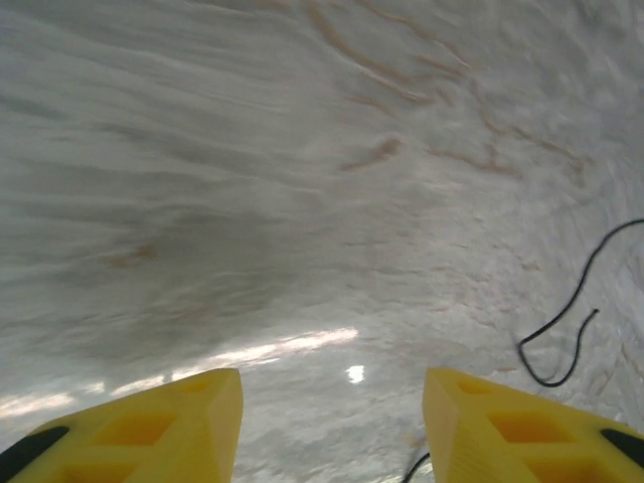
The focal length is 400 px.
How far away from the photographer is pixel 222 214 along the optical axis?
4.63 inches

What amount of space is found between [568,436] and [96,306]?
11.3 centimetres

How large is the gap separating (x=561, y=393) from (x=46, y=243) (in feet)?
0.73

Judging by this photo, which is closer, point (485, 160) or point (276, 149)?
point (276, 149)

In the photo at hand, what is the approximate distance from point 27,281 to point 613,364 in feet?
0.84

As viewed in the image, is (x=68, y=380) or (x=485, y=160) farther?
(x=485, y=160)

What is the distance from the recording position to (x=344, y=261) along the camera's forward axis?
0.14 metres

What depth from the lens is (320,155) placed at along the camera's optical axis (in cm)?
12.6

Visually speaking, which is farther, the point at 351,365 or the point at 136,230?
the point at 351,365

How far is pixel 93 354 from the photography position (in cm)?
11.0

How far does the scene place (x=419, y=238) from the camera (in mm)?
146

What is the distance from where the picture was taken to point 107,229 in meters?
0.11

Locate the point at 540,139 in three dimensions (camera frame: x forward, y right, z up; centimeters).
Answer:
(16.2, 8.8, 4.2)

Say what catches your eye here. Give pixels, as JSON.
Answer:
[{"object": "black strand", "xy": [574, 298]}]

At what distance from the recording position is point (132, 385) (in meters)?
0.12

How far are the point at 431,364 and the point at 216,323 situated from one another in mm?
87

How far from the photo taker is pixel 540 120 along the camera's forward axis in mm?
160

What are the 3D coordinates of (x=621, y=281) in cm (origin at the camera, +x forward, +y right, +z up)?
(19.7, 14.9, -2.0)
